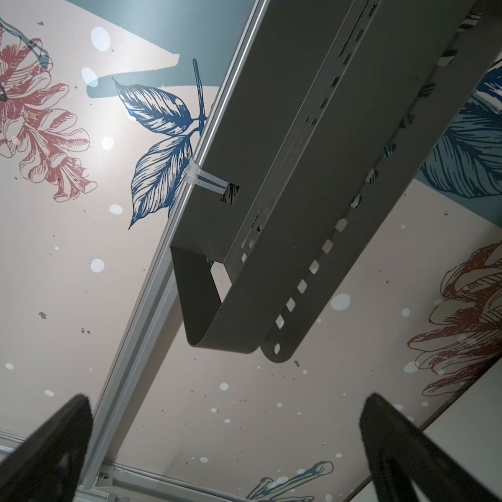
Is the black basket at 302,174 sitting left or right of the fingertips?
Right
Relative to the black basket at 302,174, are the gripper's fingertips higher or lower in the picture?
Lower
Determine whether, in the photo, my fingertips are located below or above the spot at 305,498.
Above
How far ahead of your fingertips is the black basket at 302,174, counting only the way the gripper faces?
5.4 centimetres
